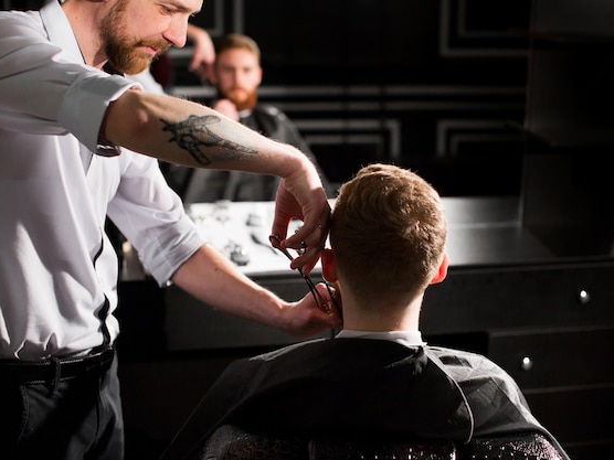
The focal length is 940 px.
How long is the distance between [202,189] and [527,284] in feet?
4.54

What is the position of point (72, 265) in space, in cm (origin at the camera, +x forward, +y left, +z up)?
(169, 42, -6)

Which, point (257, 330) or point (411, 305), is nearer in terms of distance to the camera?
point (411, 305)

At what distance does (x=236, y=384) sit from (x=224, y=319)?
953 mm

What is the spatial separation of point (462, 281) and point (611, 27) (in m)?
1.01

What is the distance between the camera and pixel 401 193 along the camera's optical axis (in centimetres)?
151

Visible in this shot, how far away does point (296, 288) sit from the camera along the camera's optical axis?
2600 mm

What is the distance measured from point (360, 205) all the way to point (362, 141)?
401cm

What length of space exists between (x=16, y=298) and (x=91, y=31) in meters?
0.49

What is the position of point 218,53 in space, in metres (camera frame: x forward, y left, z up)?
(3.93, 0.37, 0.74)

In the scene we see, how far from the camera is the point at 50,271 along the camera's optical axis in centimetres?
168

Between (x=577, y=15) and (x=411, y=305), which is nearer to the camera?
(x=411, y=305)

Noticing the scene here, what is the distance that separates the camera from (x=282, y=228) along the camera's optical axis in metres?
1.61

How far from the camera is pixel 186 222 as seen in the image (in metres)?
2.01

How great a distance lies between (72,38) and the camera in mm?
1673

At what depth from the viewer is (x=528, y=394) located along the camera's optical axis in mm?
2777

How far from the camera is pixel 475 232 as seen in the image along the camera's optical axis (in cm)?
306

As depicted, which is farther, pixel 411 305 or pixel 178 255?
pixel 178 255

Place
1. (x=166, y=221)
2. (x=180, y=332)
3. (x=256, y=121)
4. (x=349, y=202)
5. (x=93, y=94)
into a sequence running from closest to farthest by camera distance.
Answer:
1. (x=93, y=94)
2. (x=349, y=202)
3. (x=166, y=221)
4. (x=180, y=332)
5. (x=256, y=121)

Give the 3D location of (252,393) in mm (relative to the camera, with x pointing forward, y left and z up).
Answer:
(1557, 90, -270)

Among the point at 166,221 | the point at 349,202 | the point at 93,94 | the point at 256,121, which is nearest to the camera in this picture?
the point at 93,94

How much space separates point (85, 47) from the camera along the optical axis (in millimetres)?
1701

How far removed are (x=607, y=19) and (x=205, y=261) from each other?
1688 mm
